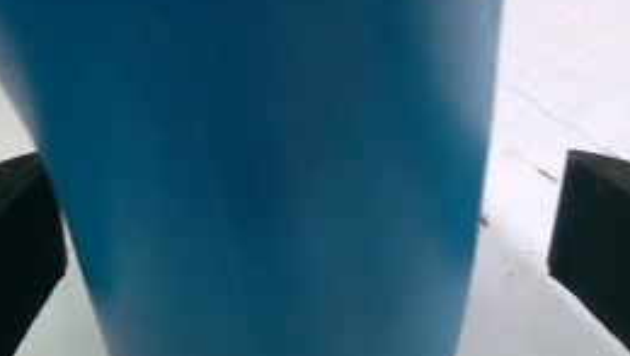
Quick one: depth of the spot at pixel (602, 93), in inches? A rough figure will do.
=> The camera is 8 inches from the spot at pixel (602, 93).
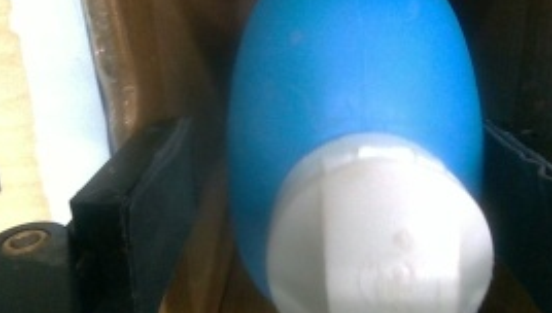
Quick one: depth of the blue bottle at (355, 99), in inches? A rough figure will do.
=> The camera is 3 inches from the blue bottle at (355, 99).
